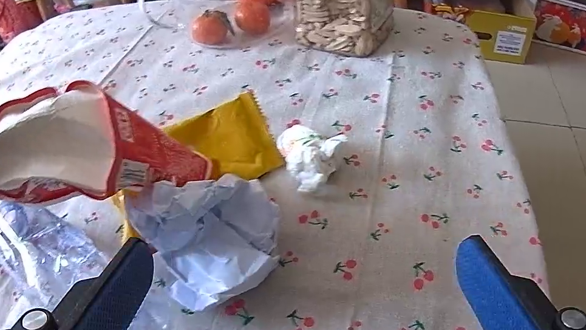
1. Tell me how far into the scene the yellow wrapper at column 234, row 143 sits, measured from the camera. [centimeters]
26.6
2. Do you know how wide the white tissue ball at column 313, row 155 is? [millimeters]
40
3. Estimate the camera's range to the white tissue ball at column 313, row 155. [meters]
0.243
